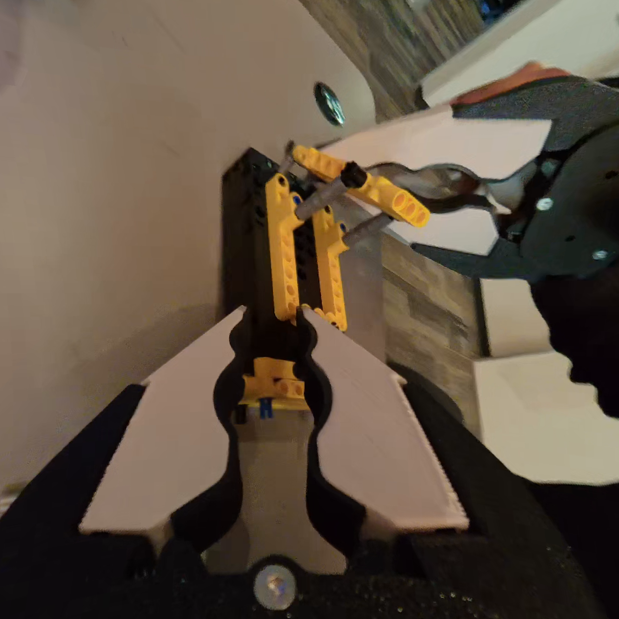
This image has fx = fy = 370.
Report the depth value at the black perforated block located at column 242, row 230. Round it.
18 cm.

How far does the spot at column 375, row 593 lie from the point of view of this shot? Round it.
5 cm.

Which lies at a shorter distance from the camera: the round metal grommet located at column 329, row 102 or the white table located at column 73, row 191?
The white table.

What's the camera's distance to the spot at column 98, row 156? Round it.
15 cm.

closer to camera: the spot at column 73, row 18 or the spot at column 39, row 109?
The spot at column 39, row 109.

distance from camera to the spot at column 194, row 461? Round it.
7 cm.

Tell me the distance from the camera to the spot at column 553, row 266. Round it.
21 cm.

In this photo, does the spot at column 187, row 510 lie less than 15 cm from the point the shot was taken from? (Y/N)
Y.

